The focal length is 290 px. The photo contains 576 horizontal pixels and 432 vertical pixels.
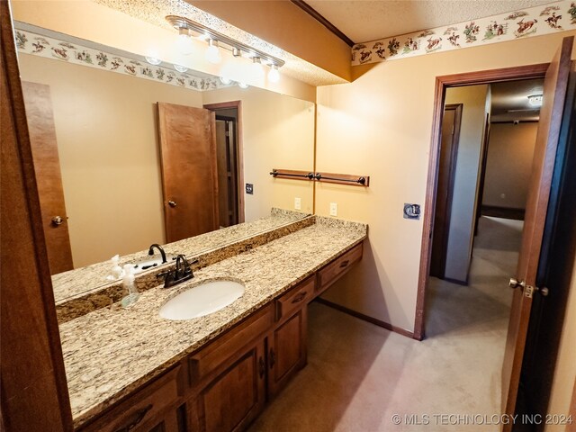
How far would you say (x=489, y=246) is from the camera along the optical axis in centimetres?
479

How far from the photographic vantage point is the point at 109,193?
1320 mm

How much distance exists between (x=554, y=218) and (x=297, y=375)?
1.84 m

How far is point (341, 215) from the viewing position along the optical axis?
2.61m

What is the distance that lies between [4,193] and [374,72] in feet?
7.73

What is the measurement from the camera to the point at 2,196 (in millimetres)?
500

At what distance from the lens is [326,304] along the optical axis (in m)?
2.94

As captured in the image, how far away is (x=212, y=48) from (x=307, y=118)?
1170 millimetres

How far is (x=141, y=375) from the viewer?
2.98ft

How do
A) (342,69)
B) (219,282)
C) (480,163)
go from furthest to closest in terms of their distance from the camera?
(480,163), (342,69), (219,282)

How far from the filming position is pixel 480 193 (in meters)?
4.81

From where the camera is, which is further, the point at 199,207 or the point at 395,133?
the point at 395,133

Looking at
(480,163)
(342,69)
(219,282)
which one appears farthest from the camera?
(480,163)

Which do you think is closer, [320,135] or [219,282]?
[219,282]

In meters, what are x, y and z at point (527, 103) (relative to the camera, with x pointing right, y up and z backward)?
(4.05, 1.90, -4.90)

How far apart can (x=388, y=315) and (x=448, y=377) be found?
63 cm

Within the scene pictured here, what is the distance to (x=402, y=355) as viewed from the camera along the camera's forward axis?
222 centimetres

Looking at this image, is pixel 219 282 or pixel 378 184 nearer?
pixel 219 282

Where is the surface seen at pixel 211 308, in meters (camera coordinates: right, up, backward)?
(-0.42, -0.50, -1.58)

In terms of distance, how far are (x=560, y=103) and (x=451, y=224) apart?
88.1 inches

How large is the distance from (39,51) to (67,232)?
2.24 feet

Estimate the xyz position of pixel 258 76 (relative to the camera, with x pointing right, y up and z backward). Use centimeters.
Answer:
(-20, 95, -198)

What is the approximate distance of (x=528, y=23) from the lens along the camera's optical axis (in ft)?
5.56
